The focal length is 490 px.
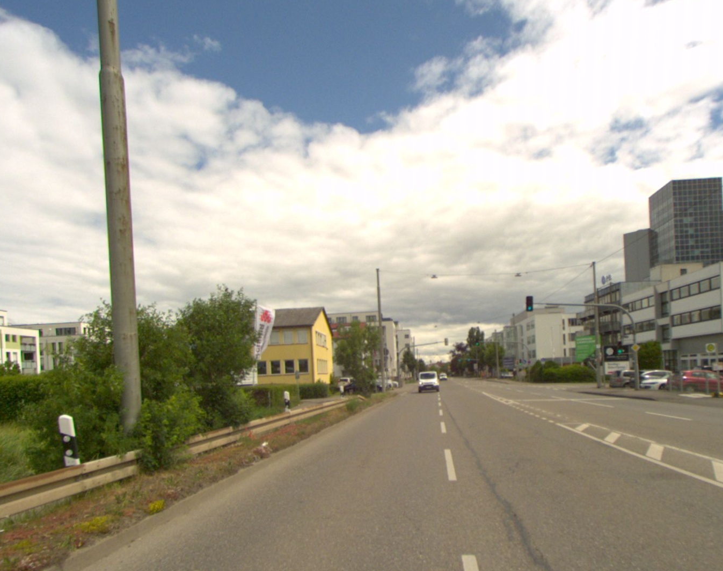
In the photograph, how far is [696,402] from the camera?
64.7 feet

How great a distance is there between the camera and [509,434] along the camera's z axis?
473 inches

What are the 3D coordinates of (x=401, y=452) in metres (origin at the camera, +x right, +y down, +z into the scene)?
(0.86, 3.60, 10.06)

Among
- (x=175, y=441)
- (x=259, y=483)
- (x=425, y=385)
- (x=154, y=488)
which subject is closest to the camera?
(x=154, y=488)

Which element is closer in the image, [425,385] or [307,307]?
[425,385]

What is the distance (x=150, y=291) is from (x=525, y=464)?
6834 mm

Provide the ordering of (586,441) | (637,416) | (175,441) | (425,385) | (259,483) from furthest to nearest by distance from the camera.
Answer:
(425,385) > (637,416) > (586,441) > (259,483) > (175,441)

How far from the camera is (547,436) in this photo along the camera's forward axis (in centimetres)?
1146

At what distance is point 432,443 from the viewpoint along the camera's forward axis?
1105 cm

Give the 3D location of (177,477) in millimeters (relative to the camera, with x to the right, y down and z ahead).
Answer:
(-2576, 2702, 6713)

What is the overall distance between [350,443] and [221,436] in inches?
151

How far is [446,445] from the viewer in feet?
35.4

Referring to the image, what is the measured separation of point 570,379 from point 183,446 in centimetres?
5440

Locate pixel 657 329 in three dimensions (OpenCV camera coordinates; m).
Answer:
(43.48, 6.39, 68.52)

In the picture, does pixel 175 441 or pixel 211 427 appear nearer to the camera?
pixel 175 441

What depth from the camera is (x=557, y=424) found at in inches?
537

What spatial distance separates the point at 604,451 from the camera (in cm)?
899

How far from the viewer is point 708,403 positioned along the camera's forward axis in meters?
19.3

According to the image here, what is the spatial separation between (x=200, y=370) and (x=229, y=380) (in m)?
1.59

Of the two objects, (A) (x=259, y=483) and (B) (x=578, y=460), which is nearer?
(A) (x=259, y=483)

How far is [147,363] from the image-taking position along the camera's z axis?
7.03 meters

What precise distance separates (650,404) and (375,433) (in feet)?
47.7

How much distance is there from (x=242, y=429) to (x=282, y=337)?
46.1 meters
